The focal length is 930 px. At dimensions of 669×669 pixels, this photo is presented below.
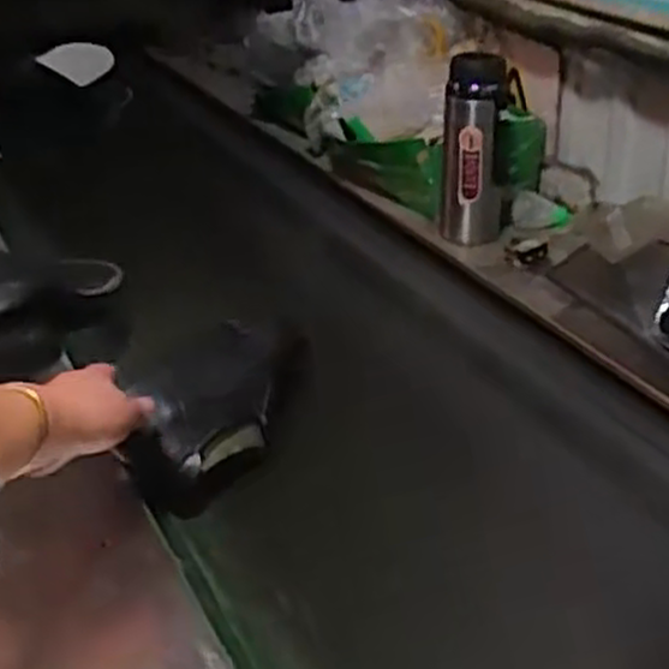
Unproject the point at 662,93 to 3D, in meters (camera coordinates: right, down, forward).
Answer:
(0.386, -0.284, 1.082)

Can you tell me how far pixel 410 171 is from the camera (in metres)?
1.214

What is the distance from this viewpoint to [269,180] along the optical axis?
1458 mm

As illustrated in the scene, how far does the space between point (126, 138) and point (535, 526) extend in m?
1.287

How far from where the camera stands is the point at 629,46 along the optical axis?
3.536 feet

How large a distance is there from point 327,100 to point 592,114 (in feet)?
1.345

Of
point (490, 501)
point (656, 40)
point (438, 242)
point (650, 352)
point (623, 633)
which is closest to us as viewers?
point (623, 633)

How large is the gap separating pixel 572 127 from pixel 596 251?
288 mm

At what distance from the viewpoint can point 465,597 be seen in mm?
795

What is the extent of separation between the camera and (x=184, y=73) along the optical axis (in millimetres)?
2121

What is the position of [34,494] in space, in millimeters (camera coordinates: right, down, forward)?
(-241, 129, 753)

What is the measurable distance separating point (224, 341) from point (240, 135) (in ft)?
2.741

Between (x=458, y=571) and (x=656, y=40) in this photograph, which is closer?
(x=458, y=571)

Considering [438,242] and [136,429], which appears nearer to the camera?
[136,429]

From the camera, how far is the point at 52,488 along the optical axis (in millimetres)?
758

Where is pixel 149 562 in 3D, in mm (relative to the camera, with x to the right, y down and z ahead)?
(-133, 165, 668)

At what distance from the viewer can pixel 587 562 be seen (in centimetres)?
77.7

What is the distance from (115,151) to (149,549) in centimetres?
124.5

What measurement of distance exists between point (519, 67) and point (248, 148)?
1.668 feet

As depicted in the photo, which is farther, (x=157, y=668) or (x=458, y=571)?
(x=458, y=571)

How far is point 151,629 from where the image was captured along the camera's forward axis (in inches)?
24.09

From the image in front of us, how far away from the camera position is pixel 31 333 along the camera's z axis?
3.247 ft

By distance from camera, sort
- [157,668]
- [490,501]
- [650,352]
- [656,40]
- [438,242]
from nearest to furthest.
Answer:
[157,668] < [490,501] < [650,352] < [656,40] < [438,242]
